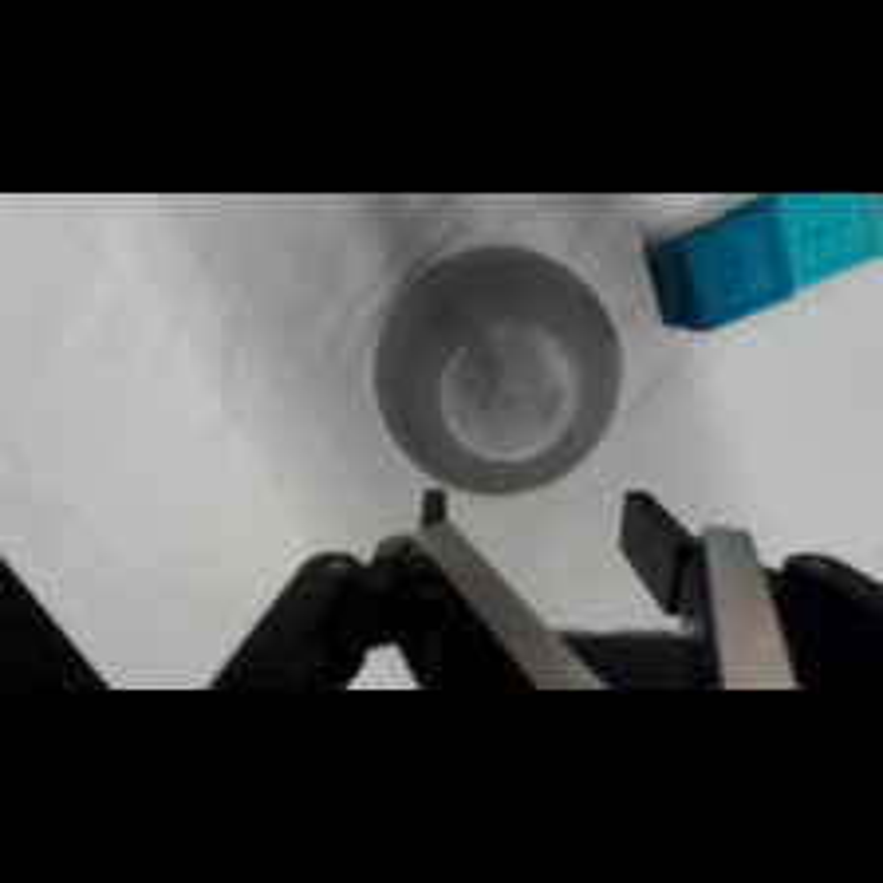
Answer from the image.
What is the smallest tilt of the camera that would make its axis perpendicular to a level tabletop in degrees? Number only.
17
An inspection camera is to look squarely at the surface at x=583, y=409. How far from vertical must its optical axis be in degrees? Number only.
34
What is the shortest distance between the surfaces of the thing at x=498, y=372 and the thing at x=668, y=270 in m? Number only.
0.04
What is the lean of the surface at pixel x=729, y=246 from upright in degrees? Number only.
88
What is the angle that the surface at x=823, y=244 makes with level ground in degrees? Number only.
4
